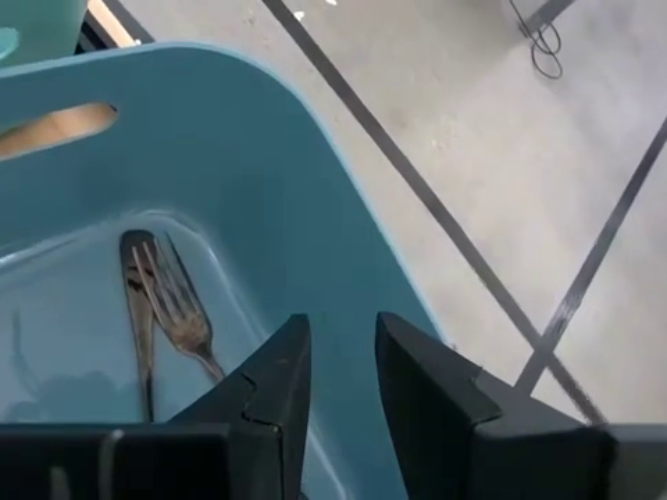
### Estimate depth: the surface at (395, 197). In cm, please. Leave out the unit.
151.9

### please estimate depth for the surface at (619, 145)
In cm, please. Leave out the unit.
239.3

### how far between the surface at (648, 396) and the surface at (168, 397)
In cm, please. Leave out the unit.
222.6

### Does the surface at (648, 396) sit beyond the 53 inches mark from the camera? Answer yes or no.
yes

